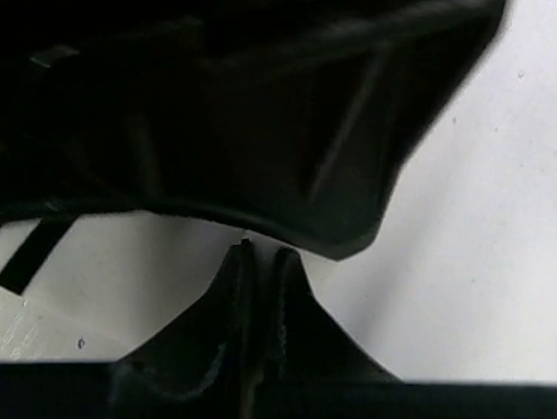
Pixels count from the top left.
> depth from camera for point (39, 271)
14.5 cm.
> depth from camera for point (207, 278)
15.8 cm.
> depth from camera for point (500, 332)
18.9 cm.
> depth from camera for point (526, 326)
19.2 cm.
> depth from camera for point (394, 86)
10.5 cm.
